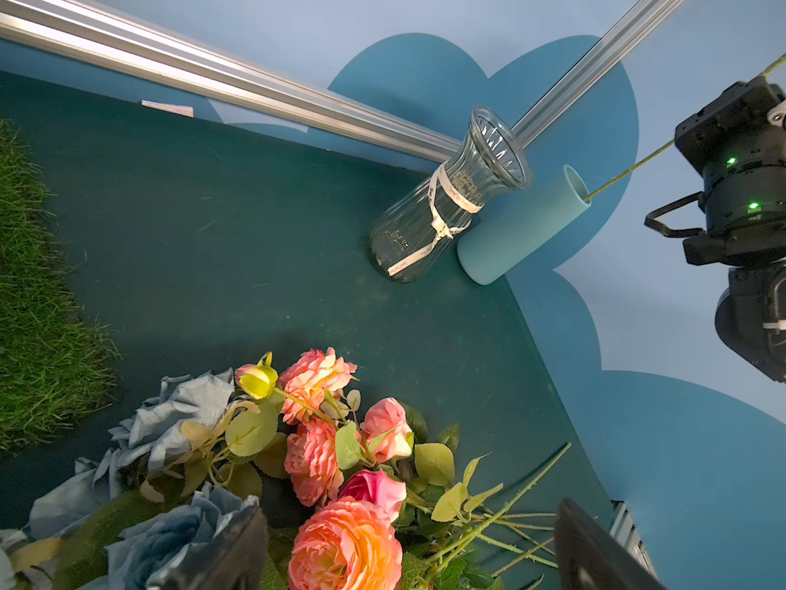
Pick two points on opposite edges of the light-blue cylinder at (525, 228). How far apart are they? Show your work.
True size ≈ 8.1 cm
Opposite edges: (508, 203), (538, 247)
Apparent size = √((538 − 508)² + (247 − 203)²) = 53 px
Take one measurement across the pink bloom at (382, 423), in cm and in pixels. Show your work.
True size ≈ 5.5 cm
Opposite edges: (376, 404), (395, 457)
Apparent size = √((395 − 376)² + (457 − 404)²) = 56 px
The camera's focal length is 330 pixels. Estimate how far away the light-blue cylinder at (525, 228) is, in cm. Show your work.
Distance from the camera = focal length × true size ÷ apparent size = 330 × 8.1 ÷ 53 = 50.4 cm
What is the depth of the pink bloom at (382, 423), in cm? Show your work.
Distance from the camera = focal length × true size ÷ apparent size = 330 × 5.5 ÷ 56 = 32.4 cm
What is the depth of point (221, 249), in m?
0.332
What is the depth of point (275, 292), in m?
0.354
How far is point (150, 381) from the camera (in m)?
0.260
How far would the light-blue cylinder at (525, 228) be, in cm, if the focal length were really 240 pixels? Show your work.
Distance from the camera = focal length × true size ÷ apparent size = 240 × 8.1 ÷ 53 = 36.7 cm
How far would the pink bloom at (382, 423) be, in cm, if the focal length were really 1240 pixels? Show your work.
Distance from the camera = focal length × true size ÷ apparent size = 1240 × 5.5 ÷ 56 = 121.8 cm
